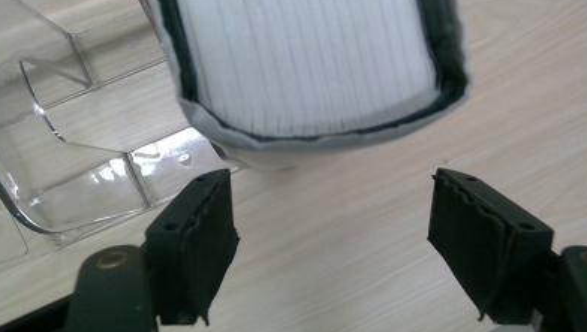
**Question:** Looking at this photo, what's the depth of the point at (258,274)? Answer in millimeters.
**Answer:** 256 millimeters.

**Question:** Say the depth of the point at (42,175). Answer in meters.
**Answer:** 0.241 meters.

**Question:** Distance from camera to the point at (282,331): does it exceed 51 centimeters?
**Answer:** Nope.

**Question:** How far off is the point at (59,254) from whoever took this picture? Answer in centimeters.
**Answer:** 24.1 centimeters.

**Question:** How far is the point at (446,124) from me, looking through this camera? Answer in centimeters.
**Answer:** 26.7 centimeters.

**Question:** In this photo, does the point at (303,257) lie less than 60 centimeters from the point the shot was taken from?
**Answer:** Yep.

